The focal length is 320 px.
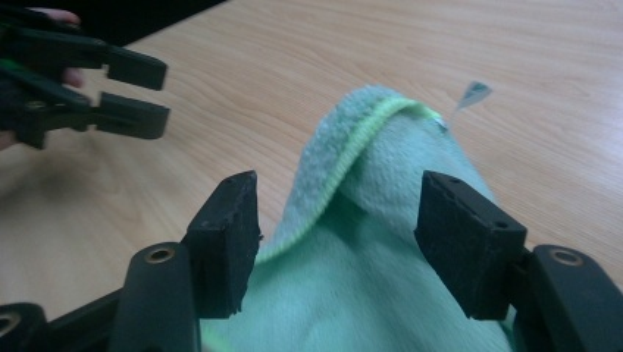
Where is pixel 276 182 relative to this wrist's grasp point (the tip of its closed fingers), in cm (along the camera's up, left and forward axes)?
(0.4, 3.2, 10.6)

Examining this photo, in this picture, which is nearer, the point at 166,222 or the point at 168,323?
the point at 168,323

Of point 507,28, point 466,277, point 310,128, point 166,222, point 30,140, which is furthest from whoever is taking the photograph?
point 507,28

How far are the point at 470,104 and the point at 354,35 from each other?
16.8 cm

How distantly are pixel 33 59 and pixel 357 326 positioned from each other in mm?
248

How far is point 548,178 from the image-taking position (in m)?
0.191

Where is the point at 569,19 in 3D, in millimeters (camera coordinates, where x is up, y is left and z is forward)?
(159, -262, 320)

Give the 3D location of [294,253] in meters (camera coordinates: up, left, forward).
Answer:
(-0.040, 0.008, 0.166)

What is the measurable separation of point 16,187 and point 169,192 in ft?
0.447

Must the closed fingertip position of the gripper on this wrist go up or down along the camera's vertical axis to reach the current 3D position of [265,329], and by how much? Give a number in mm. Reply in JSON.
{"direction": "down", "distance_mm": 55}

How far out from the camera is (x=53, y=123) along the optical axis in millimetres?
167

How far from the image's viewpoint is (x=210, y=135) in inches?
10.41

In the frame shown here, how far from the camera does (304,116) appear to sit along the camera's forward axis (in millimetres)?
265

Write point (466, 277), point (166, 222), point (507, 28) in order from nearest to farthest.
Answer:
point (466, 277) → point (166, 222) → point (507, 28)

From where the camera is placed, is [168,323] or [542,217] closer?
[168,323]

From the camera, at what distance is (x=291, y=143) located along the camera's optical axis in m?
0.245

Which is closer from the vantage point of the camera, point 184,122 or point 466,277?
point 466,277

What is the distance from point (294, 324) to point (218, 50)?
342 millimetres

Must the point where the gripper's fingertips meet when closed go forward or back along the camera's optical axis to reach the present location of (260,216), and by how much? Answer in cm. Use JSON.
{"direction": "forward", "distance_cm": 8.8}

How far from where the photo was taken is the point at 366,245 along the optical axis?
0.531ft

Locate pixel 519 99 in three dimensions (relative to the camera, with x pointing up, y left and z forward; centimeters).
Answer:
(6.1, -16.2, 24.6)

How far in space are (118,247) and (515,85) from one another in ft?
1.034

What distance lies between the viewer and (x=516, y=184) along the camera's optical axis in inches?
7.54

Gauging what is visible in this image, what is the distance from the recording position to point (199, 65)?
1.178 feet

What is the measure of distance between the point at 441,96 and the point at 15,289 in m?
0.320

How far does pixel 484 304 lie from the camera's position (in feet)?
0.229

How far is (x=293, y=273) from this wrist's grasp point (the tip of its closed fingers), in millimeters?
61
